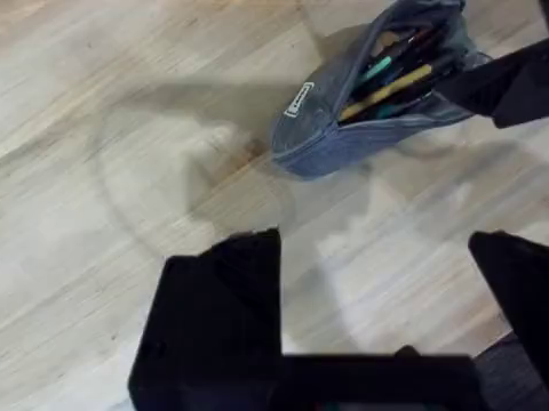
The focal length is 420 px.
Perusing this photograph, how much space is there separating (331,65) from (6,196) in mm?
342

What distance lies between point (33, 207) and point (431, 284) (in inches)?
17.45

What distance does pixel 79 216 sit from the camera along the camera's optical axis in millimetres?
426

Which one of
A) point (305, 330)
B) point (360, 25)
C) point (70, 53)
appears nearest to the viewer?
point (70, 53)

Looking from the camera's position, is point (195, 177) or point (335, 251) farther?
point (335, 251)

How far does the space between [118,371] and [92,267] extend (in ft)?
0.391

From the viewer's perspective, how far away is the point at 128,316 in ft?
1.469

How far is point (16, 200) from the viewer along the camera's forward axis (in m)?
0.416

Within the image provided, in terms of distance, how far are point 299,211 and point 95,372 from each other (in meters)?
0.281

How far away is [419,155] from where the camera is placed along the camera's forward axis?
1.533ft

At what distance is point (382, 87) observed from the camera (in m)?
0.411

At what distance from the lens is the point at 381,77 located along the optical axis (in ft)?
1.340

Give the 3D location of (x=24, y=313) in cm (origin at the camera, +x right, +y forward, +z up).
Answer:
(-25.7, 43.2, -11.1)

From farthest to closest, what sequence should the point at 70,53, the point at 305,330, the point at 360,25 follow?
the point at 305,330 > the point at 360,25 > the point at 70,53

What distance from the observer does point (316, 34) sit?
432mm

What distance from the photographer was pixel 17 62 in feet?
1.308

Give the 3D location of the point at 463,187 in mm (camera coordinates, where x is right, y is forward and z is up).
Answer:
(220, 480, 20)

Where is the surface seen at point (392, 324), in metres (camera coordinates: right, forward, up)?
(0.141, 0.493, -0.142)

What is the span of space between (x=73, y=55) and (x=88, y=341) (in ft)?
0.960

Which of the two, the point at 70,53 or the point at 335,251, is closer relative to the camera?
the point at 70,53

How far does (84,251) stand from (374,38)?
34.7 cm

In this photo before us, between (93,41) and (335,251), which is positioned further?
(335,251)

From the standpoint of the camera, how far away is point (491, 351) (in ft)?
1.688
